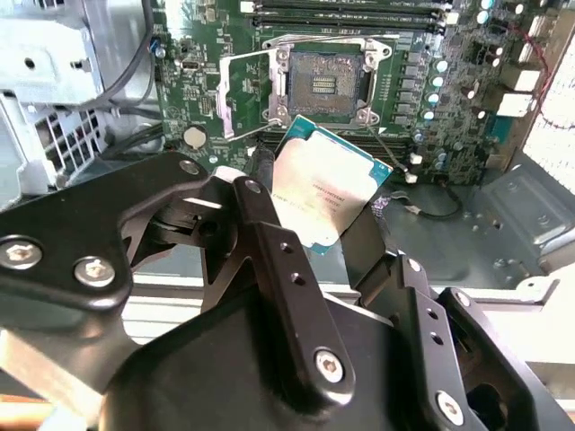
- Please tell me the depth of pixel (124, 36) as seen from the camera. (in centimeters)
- Approximately 29.4 cm
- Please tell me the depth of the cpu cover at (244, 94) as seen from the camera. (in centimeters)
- Approximately 30.5 cm
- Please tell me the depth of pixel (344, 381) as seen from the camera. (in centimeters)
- Approximately 6.1 cm
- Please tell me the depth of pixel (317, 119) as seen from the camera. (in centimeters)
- Approximately 31.5 cm
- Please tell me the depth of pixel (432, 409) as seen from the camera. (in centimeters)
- Approximately 6.5 cm
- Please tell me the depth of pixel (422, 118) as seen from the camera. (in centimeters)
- Approximately 31.2 cm
